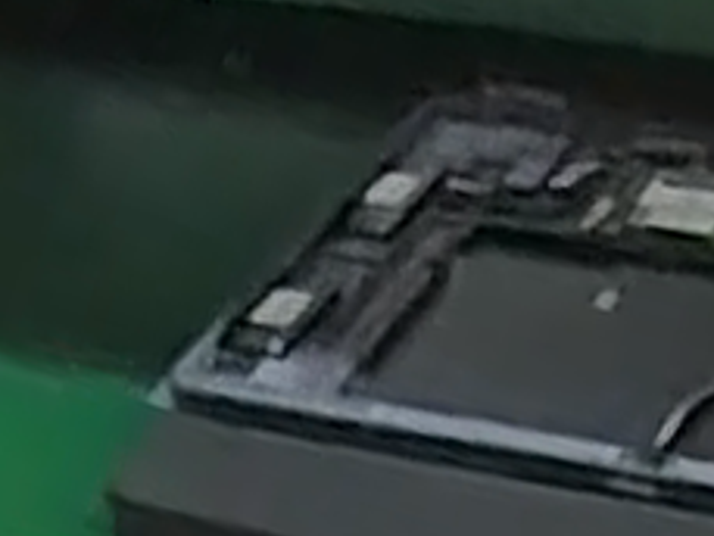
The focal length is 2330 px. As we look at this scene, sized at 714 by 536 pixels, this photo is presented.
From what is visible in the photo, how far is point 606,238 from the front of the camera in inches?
25.31

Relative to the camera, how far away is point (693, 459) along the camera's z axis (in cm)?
54.9

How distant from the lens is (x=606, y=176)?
671 mm

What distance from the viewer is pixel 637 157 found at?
0.676 m

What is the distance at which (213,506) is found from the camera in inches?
22.22

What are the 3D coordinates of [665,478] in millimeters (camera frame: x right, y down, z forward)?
(72, 49, 540)

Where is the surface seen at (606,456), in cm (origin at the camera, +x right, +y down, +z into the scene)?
(5.9, 4.5, 54.9)

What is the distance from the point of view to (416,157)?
2.263 ft

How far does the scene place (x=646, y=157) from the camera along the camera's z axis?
0.677m

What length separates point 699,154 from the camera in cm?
67.5

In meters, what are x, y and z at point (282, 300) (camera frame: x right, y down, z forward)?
(-0.020, 0.009, 0.634)

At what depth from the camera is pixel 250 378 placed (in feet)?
1.949
